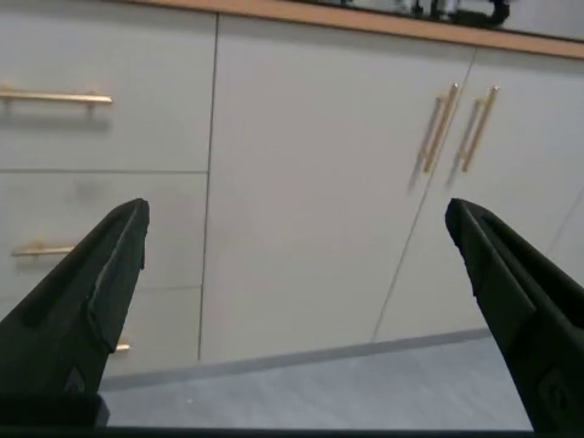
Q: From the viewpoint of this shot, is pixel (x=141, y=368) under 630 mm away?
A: Nope
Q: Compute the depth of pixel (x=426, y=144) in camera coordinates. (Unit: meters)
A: Its depth is about 0.730 m.
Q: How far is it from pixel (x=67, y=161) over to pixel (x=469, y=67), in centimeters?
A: That's roughly 64.0 cm.
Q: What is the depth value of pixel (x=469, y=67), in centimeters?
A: I'd say 66.9 cm.
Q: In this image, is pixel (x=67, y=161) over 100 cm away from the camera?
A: Nope
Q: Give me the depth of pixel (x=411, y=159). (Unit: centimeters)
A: Maybe 74.0 cm.
